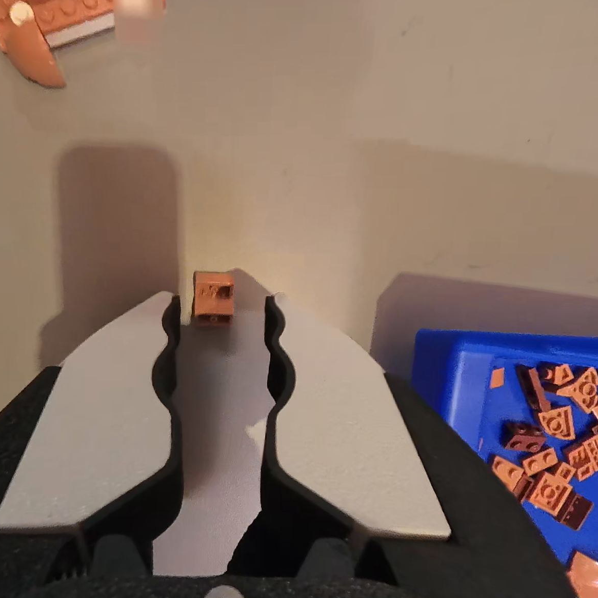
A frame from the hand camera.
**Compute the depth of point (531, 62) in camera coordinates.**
213 mm

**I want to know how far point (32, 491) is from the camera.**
58 mm

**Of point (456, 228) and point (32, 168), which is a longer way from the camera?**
Point (456, 228)

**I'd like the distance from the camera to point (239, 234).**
179 mm

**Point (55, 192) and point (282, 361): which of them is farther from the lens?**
Point (55, 192)

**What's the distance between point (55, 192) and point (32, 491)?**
136 mm

